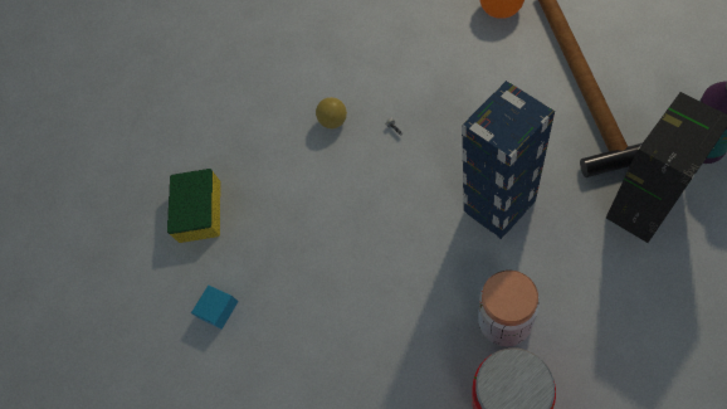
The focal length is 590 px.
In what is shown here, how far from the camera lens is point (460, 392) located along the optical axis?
0.686 meters

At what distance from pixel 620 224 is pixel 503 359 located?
27.9cm

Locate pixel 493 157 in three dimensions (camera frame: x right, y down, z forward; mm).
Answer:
(139, -49, 615)

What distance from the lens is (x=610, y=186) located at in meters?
0.775

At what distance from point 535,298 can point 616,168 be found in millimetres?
262

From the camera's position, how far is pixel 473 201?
0.743 m

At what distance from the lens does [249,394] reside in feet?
2.393

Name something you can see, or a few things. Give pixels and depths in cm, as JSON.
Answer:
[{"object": "block", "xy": [214, 307], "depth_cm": 76.3}, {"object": "box", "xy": [665, 165], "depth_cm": 59.6}, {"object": "jar", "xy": [512, 394], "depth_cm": 56.9}, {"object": "ball", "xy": [331, 112], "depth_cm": 85.6}]

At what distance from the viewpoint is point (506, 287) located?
634mm

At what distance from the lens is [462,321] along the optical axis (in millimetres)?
725

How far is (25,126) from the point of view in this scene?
991 mm

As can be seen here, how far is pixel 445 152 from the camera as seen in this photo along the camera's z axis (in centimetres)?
84.2

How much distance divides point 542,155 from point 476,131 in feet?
0.368

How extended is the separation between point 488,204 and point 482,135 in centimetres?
13.4

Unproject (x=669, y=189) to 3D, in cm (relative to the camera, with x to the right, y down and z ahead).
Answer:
(33.6, -1.6, 62.0)
